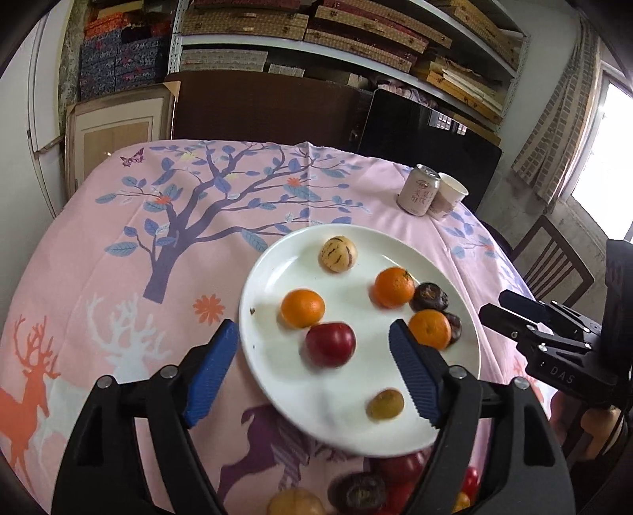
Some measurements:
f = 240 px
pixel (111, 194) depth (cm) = 28.6
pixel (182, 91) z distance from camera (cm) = 75.6
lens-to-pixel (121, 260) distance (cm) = 21.8
